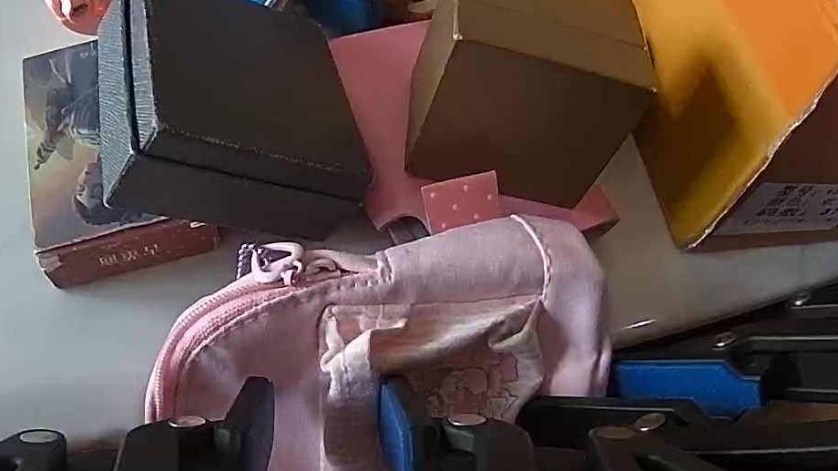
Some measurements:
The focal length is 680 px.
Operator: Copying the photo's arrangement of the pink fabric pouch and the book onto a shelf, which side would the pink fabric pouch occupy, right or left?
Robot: Right
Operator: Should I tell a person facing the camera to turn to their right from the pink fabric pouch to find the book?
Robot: Yes
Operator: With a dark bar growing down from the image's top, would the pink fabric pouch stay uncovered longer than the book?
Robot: Yes
